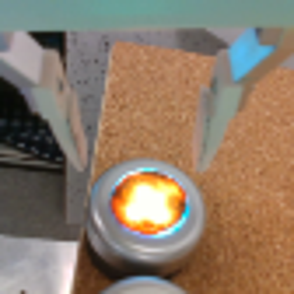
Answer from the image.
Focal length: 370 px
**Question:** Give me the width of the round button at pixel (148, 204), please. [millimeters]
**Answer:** The span of the round button at pixel (148, 204) from edge to edge is 64mm.

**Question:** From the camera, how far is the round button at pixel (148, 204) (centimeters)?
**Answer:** Looking through the camera, the round button at pixel (148, 204) is about 20.1cm away.

